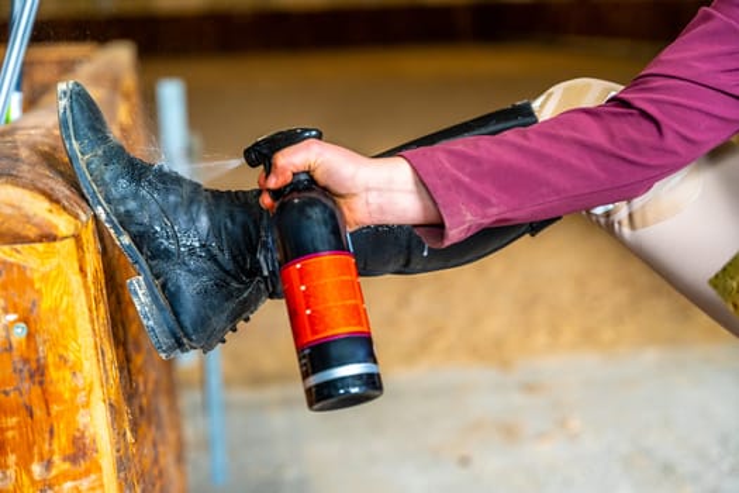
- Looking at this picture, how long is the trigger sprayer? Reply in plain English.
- Around 24 centimeters long.
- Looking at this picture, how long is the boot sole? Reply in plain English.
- I'd guess 27 centimeters.
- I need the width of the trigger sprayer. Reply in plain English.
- Maybe 6 centimeters.
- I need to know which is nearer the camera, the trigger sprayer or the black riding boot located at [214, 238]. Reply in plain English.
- The closer one is the trigger sprayer.
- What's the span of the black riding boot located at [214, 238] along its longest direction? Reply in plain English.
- Approximately 44 centimeters.
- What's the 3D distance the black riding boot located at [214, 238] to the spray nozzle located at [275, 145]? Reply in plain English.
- I get 15 centimeters.
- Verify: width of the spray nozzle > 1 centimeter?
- yes
